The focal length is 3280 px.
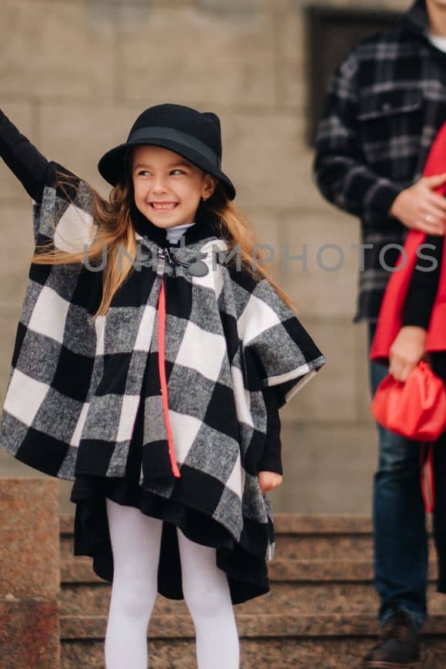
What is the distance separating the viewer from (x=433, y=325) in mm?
9339

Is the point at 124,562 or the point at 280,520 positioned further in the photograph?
the point at 280,520

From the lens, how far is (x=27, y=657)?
29.3 ft

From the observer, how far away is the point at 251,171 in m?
16.6

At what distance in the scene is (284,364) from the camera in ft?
26.1

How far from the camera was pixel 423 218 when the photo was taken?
377 inches

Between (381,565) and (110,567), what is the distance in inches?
87.5

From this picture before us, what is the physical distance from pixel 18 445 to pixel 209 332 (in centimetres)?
54

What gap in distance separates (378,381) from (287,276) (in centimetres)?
609

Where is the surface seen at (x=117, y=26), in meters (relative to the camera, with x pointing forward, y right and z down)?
(16.38, -0.53, -1.54)

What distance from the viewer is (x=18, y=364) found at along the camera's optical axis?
7998 mm

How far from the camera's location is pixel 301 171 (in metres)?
16.6

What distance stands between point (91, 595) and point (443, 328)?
176cm

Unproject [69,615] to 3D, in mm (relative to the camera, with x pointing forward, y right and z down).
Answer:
(10292, -480, 880)

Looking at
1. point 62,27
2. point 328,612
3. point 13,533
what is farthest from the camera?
point 62,27

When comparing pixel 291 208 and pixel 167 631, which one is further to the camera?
pixel 291 208

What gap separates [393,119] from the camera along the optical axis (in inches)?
427

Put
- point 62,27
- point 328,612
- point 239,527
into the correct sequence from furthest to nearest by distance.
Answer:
point 62,27
point 328,612
point 239,527

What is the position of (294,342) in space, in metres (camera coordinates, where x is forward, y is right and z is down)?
(8.02, 0.17, 0.02)

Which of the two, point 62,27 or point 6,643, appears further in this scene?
point 62,27

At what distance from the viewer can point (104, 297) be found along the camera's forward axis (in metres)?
7.93

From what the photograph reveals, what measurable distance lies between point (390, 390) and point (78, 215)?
158 centimetres

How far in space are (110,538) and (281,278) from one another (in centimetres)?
856
